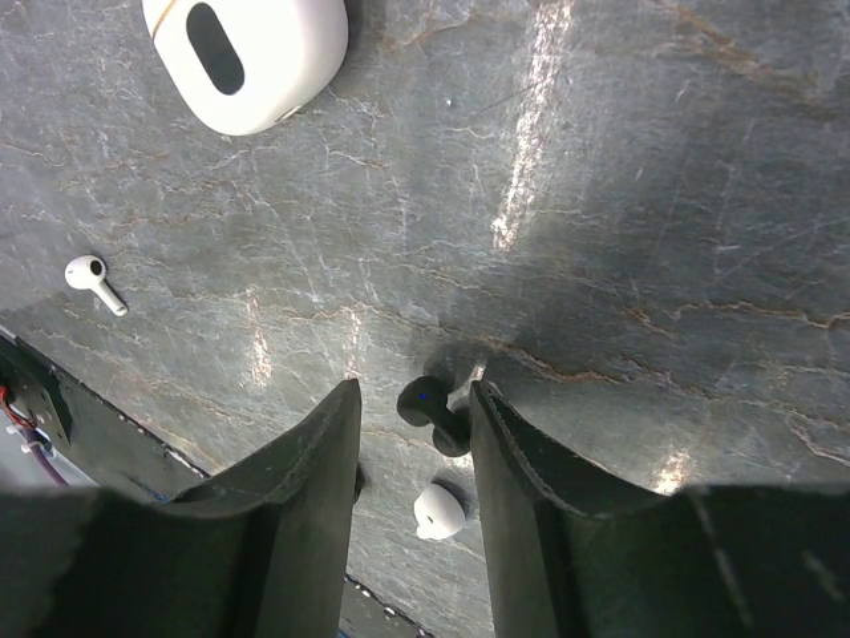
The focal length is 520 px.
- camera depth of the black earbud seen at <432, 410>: 15.3 cm
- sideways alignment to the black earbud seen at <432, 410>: right 0.5 cm
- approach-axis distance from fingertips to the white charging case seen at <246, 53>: 3.6 cm
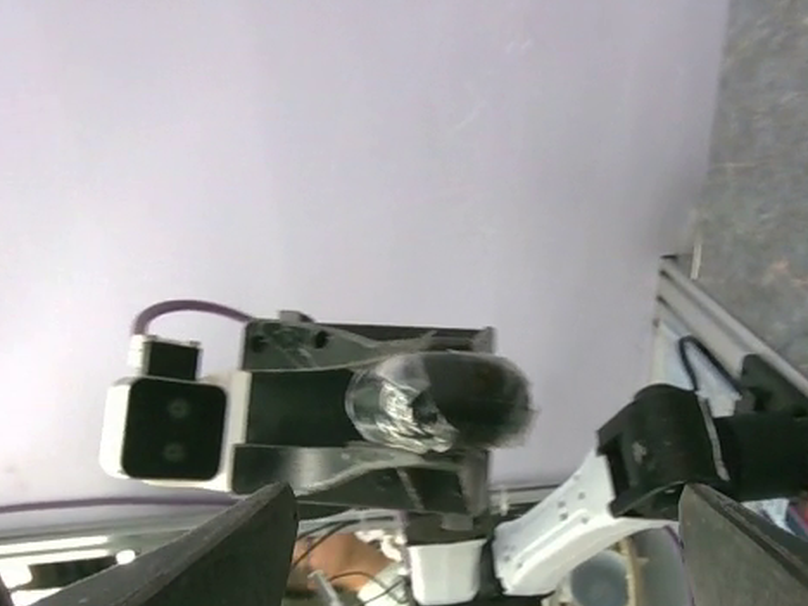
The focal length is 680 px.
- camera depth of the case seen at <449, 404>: 15.9 cm
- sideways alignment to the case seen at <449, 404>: left 0.9 cm
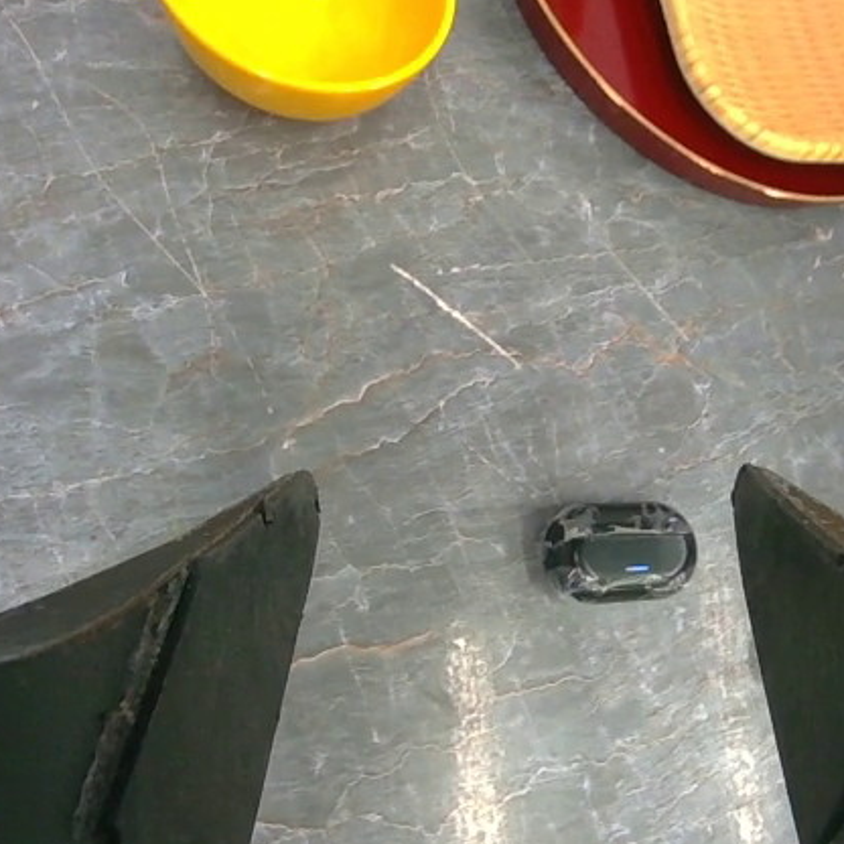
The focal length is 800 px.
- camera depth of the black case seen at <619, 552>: 31.1 cm
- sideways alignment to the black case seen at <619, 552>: right 3.5 cm
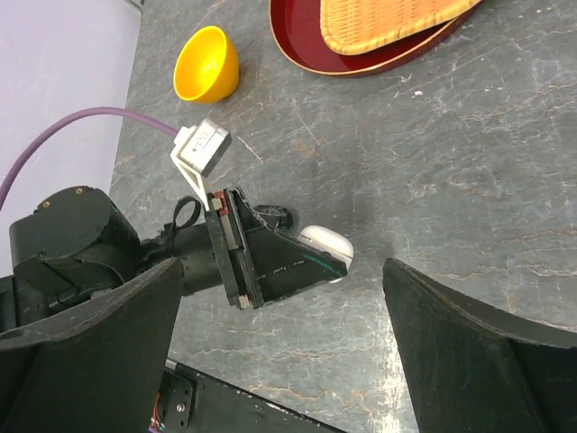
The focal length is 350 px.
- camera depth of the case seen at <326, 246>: 31.2 cm
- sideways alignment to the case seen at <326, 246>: right 3.8 cm
